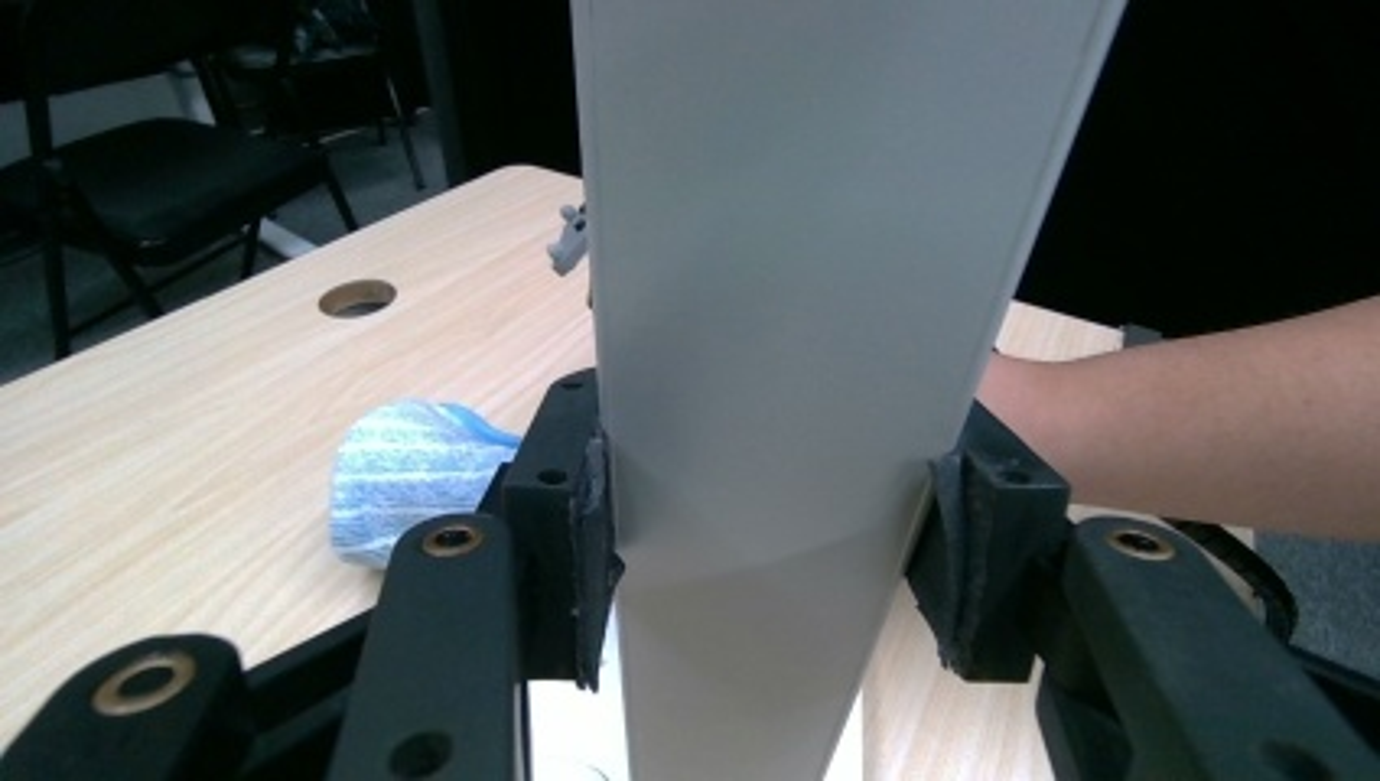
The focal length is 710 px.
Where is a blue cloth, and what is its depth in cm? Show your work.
Position in the image: (424, 453)
Endpoints: (349, 558), (458, 404)
Span in pixels = √((458 - 349)² + (558 - 404)²) = 189 px
True span ≈ 7.6 cm
Distance from the camera = focal length × true span / span in pixels = 710 × 7.6 / 189 = 28.6 cm
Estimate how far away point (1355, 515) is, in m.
0.22
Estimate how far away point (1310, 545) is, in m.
1.08
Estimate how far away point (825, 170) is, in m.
0.07
